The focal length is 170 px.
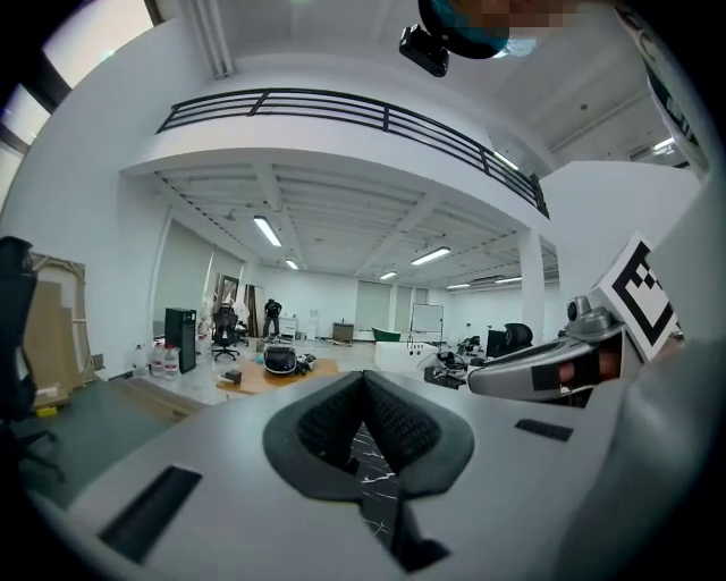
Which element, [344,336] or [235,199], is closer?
[235,199]

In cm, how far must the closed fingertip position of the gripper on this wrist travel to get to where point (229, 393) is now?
155.3

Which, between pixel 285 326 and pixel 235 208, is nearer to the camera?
pixel 235 208

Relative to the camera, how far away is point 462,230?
2794 millimetres

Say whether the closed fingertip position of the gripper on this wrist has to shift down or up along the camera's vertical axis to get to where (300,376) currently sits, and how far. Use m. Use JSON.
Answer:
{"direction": "down", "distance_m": 0.801}

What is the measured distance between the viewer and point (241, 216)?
111.42 inches

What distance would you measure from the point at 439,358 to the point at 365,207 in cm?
232.5

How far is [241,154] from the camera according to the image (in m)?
1.143

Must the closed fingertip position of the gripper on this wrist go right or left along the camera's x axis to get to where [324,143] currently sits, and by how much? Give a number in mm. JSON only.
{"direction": "left", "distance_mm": 337}

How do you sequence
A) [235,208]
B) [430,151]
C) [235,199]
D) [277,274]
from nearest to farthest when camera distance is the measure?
1. [430,151]
2. [235,199]
3. [235,208]
4. [277,274]

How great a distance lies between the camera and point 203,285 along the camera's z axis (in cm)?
330.2

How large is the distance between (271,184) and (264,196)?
549mm

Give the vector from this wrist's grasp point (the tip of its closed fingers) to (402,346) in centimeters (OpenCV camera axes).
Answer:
(98.5, 143.9, 400.2)

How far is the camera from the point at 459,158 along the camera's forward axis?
1.785m

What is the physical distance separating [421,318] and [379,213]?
3.669 metres

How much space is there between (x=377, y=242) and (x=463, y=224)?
1.891 meters

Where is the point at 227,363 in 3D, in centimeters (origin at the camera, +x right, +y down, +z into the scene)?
(-300.1, 169.7, 303.2)

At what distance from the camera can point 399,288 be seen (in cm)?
573.8

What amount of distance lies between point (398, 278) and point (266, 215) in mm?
4358

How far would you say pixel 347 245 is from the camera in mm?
4252

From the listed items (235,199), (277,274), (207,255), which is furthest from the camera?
(277,274)

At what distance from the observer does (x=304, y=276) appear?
5737 mm

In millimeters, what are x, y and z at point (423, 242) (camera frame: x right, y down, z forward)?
(1324, -983, 3530)

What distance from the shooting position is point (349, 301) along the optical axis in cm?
587.2

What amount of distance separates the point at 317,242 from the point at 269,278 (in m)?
2.663

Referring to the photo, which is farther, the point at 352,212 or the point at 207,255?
the point at 207,255

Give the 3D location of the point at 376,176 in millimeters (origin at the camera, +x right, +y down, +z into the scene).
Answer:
(131, -1089, 1501)
